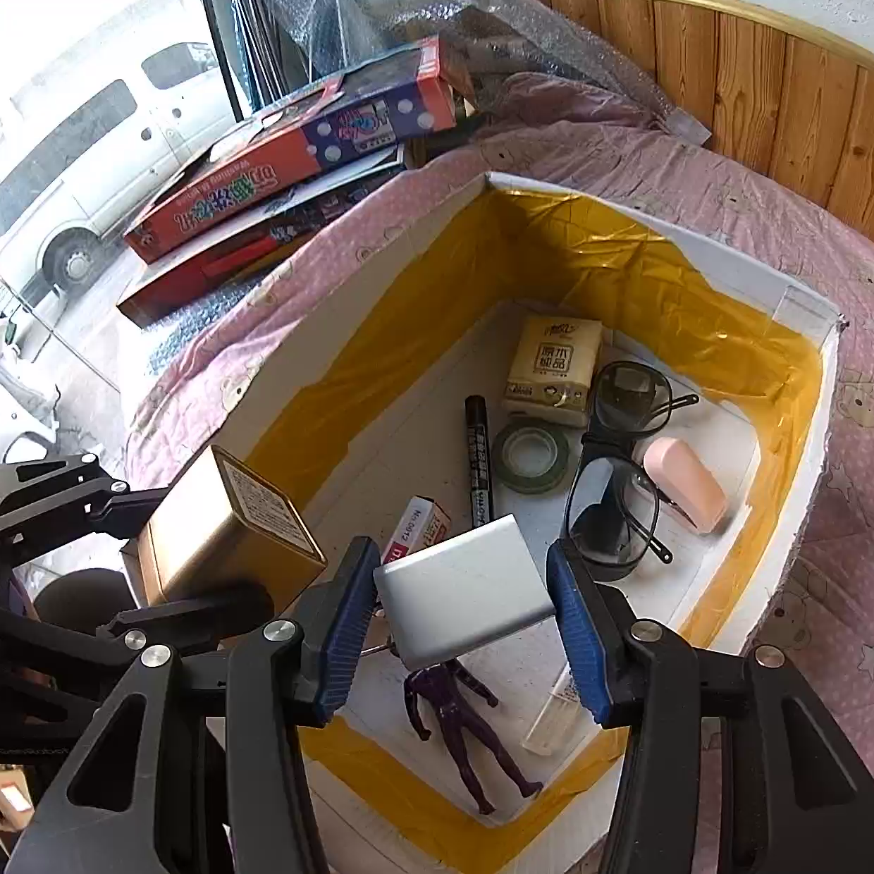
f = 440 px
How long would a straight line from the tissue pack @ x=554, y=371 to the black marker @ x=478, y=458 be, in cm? Roughly 7.3 centimetres.
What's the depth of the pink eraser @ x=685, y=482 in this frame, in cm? It's 20.6 centimetres away.
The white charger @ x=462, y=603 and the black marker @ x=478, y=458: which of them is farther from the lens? The black marker is more distant.
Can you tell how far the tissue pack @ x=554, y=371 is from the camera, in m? 0.266 metres or so.
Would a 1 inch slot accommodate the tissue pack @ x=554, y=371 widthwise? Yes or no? No.
